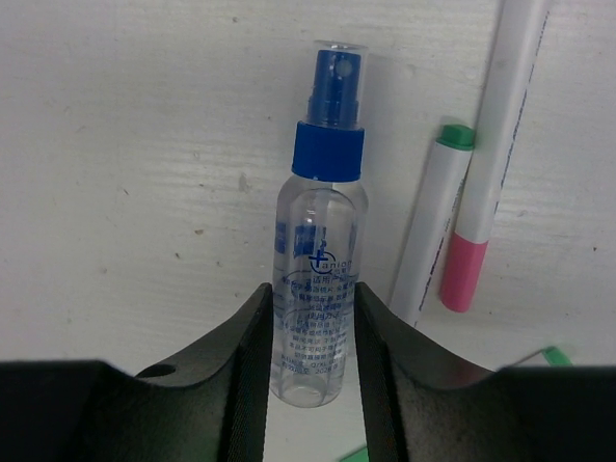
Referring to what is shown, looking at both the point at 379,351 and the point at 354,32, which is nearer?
the point at 379,351

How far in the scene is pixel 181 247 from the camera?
171 mm

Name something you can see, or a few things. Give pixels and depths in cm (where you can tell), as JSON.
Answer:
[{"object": "blue cap", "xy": [328, 152], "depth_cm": 12.8}, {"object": "pink band", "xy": [463, 275]}]

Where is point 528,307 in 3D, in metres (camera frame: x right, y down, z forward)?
(0.090, 0.031, 0.163)

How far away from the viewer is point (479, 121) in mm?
136

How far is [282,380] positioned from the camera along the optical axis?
154mm

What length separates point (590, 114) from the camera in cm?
13.5

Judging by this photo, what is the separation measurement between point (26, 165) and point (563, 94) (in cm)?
20.2

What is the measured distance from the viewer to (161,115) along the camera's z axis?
152mm

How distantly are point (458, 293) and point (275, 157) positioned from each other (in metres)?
0.087

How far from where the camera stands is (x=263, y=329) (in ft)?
0.363

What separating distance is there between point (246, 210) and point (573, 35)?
0.126m

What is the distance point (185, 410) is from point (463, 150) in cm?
11.8

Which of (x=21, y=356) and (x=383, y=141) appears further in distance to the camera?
(x=21, y=356)

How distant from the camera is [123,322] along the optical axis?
0.189 m

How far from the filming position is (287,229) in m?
0.137

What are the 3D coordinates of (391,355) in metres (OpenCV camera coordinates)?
(0.017, 0.025, 0.081)
